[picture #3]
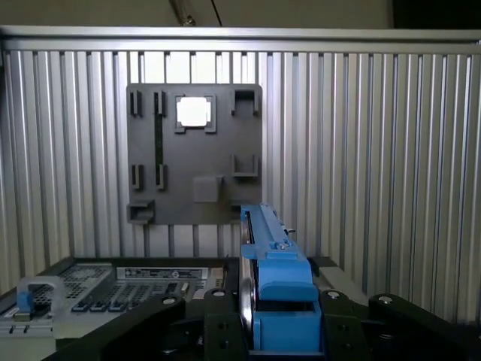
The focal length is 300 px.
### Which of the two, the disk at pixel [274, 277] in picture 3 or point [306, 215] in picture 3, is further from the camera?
point [306, 215] in picture 3

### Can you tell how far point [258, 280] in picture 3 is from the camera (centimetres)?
11.1 cm

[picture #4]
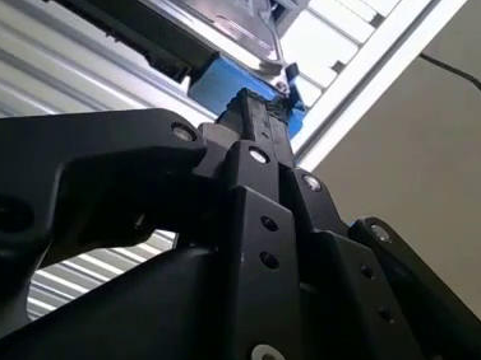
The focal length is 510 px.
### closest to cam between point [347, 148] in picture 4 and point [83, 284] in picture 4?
point [83, 284] in picture 4

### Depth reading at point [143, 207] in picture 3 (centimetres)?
44.6 cm

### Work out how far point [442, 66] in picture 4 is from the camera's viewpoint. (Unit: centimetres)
123.1 cm

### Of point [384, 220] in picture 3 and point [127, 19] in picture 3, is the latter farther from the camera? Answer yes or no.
yes

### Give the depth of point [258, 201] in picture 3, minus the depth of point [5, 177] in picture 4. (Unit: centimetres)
39.0 cm

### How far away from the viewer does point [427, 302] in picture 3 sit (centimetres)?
50.3 cm

